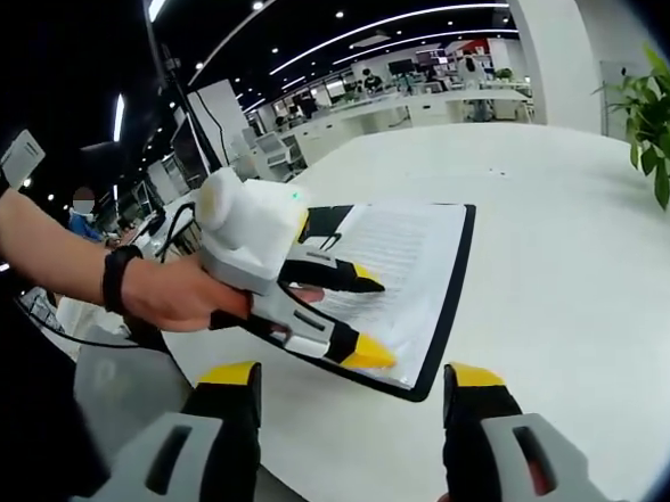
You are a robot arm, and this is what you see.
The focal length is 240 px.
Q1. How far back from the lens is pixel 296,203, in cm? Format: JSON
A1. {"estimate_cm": 15.8}

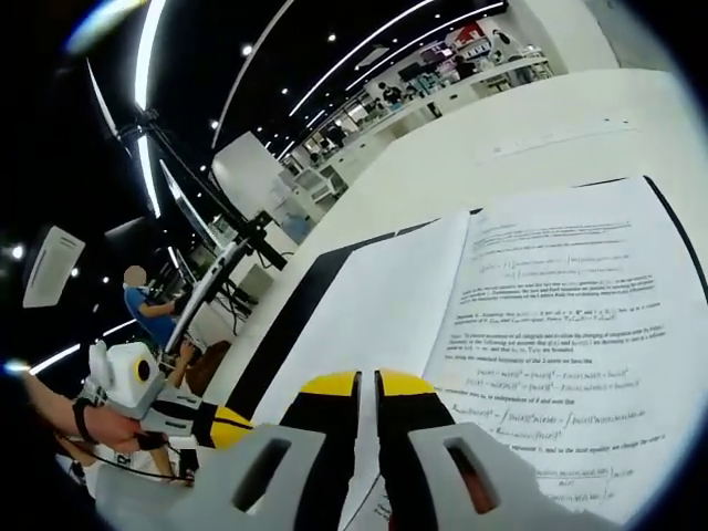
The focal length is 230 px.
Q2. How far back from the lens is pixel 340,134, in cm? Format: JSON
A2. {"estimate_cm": 426.7}

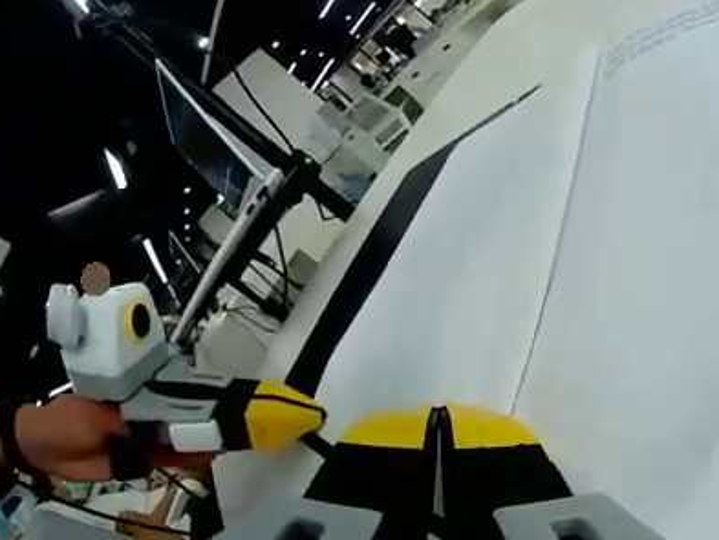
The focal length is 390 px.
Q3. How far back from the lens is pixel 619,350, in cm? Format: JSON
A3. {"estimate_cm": 8.4}

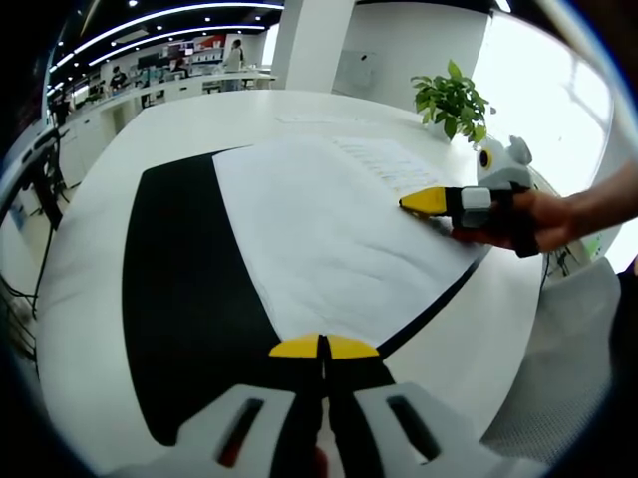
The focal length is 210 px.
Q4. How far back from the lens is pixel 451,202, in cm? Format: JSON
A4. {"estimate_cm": 17.9}

